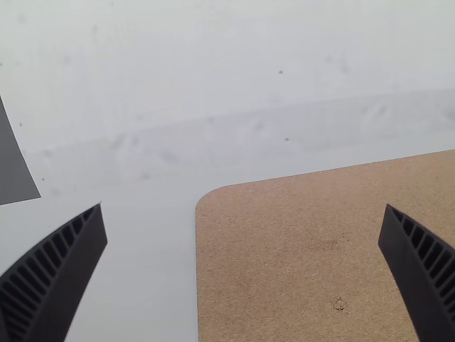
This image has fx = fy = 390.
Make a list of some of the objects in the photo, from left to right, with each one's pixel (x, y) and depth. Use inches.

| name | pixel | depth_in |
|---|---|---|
| dark gray flat panel | [16, 183] | 31.3 |
| brown cardboard sheet | [298, 258] | 13.9 |

